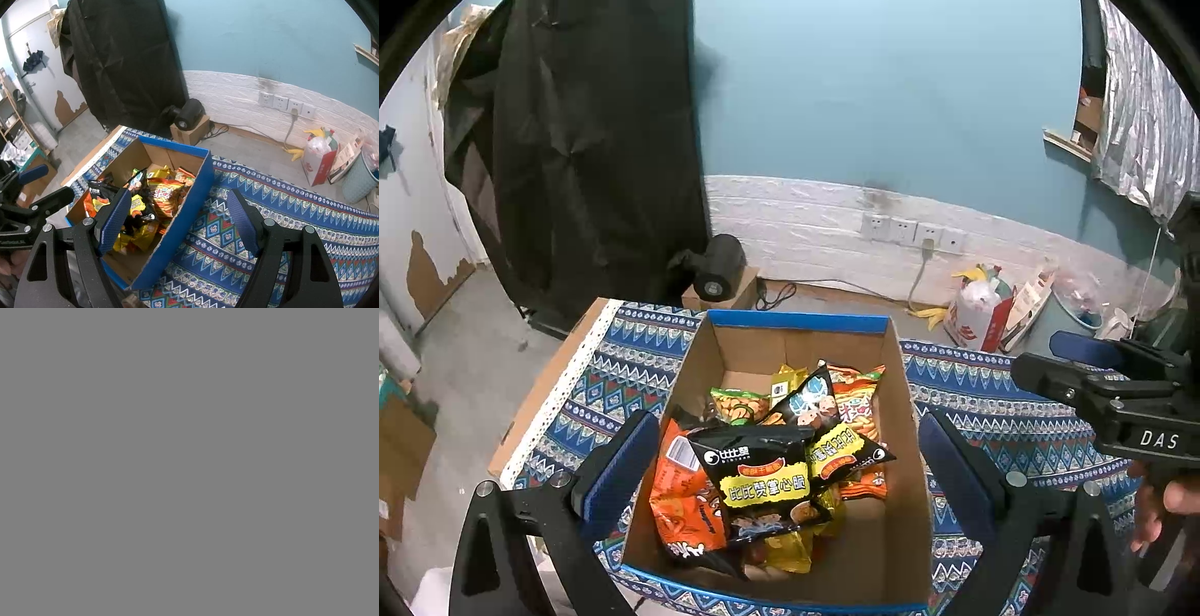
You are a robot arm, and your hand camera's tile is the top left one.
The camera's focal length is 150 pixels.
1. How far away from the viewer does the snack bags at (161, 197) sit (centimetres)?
27.1 cm.
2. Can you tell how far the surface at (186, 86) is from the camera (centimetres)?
It's about 99.7 cm away.
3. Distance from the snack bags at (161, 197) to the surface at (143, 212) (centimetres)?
Around 4.8 cm.
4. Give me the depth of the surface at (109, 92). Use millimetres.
Roughly 630 mm.
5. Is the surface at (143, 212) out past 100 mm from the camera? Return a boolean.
true
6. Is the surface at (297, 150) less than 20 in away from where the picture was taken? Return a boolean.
false
